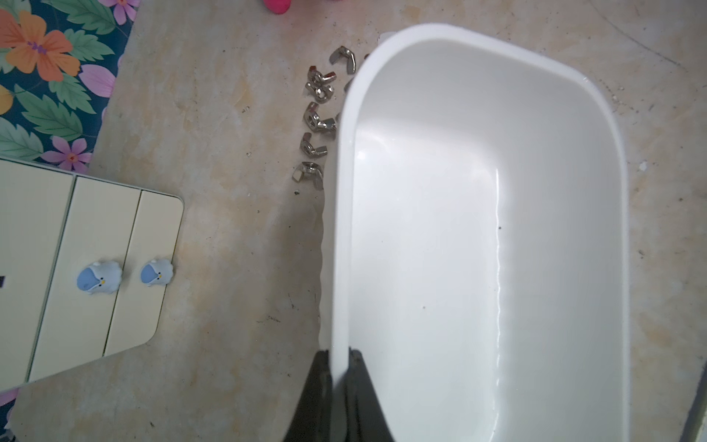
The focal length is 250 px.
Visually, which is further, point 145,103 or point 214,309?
point 145,103

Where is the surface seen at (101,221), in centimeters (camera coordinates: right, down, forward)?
(-22.5, 0.0, 22.9)

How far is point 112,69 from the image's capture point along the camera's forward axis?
388 millimetres

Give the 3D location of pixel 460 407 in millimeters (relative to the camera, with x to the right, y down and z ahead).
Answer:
(73, 110, 156)

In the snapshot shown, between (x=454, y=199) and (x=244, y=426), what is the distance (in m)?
0.299

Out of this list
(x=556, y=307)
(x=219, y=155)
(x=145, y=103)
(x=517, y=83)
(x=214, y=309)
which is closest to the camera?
(x=517, y=83)

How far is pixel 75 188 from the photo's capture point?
20.9 centimetres

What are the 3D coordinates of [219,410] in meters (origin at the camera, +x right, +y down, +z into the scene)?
(-0.139, 0.197, 0.274)

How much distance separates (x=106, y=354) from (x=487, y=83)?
39.4cm

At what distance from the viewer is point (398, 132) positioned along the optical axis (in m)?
0.145

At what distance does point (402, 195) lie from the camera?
0.483 ft

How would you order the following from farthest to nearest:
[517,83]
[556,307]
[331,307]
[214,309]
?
[214,309] → [556,307] → [517,83] → [331,307]

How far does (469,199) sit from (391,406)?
0.127 meters

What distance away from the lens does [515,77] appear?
0.375 ft

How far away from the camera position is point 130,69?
1.268ft

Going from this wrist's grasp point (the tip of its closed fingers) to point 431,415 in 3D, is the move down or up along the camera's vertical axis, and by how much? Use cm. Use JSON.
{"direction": "down", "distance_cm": 6.0}

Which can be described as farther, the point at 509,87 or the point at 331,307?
the point at 509,87

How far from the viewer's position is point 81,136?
370 mm

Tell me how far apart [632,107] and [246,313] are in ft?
1.279

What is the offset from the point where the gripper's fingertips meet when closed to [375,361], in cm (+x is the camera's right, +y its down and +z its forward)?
(1.7, 2.5, 4.6)

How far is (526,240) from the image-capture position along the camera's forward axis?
15.5 cm

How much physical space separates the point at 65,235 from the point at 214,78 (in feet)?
0.765

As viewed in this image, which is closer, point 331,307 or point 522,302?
point 331,307

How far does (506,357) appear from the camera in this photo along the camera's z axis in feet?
0.530

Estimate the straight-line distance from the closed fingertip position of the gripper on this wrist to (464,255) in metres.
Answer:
0.103

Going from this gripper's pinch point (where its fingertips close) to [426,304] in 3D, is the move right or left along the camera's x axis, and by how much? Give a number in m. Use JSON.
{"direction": "right", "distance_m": 0.049}
